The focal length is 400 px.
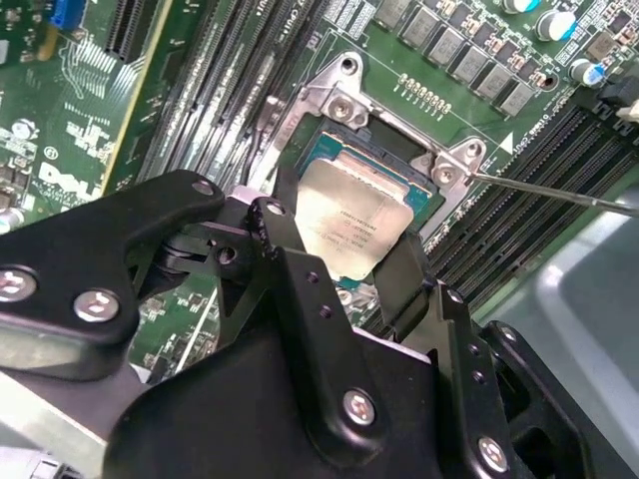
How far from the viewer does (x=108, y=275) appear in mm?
68

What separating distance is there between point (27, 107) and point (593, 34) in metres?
0.201

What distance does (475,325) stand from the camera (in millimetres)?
118

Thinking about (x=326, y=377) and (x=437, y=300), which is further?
(x=437, y=300)

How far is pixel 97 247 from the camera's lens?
0.239 feet

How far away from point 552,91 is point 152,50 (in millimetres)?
132

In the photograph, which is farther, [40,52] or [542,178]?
[542,178]

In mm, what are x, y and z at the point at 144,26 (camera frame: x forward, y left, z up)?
(128, 57, 69)

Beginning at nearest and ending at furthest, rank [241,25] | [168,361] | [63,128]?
[241,25] → [63,128] → [168,361]

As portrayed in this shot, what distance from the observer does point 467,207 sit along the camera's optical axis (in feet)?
0.530

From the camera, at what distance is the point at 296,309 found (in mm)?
78

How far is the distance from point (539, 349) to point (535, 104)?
0.096m

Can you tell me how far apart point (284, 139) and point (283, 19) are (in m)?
0.040

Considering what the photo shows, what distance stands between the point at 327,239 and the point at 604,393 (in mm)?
108

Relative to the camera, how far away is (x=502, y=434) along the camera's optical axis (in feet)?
0.248

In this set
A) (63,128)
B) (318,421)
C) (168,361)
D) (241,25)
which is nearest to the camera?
(318,421)

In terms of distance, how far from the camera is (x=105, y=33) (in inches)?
5.22

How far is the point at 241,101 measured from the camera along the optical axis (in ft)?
0.465

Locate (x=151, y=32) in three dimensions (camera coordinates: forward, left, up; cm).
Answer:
(13.3, 5.7, 6.9)

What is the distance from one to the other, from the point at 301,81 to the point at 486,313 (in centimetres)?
13.6

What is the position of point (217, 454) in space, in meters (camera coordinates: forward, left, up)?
(0.055, 0.014, -0.031)

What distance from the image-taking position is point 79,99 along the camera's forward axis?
144 mm
